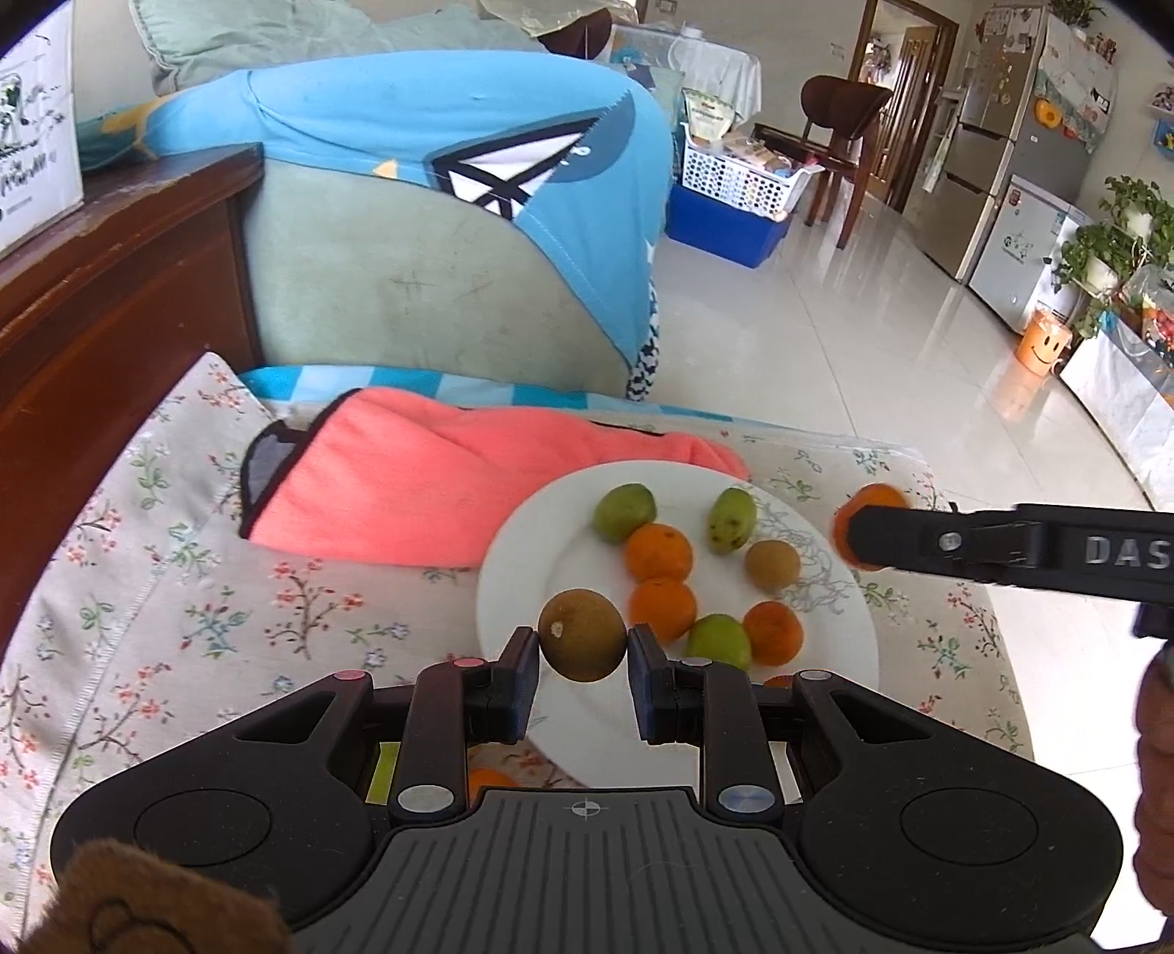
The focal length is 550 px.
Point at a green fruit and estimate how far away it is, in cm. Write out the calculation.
Location: (629, 505)
Opposite edges: (596, 531), (651, 493)
Apparent span = √((651 − 596)² + (531 − 493)²) = 67 px
True span ≈ 3.5 cm
Depth = focal length × true span / apparent span = 550 × 3.5 / 67 = 28.7 cm
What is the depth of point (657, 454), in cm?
34.3
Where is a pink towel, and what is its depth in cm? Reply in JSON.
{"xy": [401, 478], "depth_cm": 27.7}
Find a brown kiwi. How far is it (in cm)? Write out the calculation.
Location: (580, 627)
Opposite edges: (582, 589), (582, 682)
Apparent span = 682 − 589 = 93 px
True span ≈ 2.5 cm
Depth = focal length × true span / apparent span = 550 × 2.5 / 93 = 14.8 cm
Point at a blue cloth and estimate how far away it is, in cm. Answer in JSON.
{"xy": [556, 144], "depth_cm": 28.6}
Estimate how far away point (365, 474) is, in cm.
27.2
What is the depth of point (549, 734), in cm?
20.7
